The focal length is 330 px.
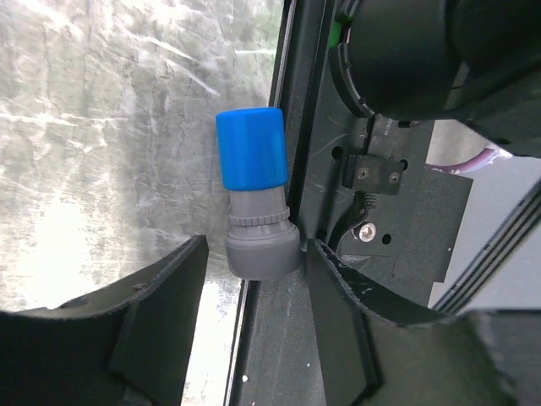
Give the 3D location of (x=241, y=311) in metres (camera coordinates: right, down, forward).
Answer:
(-0.014, 0.054, 0.169)

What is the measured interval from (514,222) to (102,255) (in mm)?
152

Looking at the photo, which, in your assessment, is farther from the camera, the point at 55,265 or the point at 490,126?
the point at 55,265

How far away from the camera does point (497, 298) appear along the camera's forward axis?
0.744ft

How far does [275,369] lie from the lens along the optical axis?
0.593ft

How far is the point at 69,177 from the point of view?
5.14 inches

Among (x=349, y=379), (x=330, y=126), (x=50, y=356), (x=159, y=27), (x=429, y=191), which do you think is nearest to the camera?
(x=50, y=356)

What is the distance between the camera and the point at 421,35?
0.101 metres

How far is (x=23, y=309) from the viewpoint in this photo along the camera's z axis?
13.4 centimetres

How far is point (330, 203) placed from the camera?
162 millimetres

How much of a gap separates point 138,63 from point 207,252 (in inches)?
3.30

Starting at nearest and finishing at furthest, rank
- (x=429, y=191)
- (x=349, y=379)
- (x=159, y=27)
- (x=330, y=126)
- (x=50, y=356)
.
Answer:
1. (x=50, y=356)
2. (x=349, y=379)
3. (x=159, y=27)
4. (x=330, y=126)
5. (x=429, y=191)

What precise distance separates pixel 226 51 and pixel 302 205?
0.250ft

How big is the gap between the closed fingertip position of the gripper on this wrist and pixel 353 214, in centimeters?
5.3

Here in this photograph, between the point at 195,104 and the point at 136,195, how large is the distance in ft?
0.152

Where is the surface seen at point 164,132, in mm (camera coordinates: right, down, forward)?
(-44, -31, 139)

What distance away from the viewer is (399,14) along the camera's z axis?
108 mm

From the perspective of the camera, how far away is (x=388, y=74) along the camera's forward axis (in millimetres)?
121

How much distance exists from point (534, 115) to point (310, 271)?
8.4 cm

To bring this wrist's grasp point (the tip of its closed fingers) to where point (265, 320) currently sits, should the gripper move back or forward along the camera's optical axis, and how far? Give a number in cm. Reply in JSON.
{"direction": "forward", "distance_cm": 2.3}

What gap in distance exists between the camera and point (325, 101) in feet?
0.490

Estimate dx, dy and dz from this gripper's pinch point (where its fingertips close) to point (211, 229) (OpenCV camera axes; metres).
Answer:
(-0.021, -0.006, 0.005)

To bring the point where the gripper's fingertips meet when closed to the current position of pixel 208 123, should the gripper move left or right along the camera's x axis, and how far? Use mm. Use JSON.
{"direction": "left", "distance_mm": 21}

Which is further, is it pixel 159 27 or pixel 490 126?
pixel 159 27

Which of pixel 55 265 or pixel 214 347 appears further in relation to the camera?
pixel 214 347

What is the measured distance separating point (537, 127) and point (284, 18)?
4.40 inches

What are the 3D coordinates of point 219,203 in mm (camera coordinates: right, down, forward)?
(-23, -1, 153)
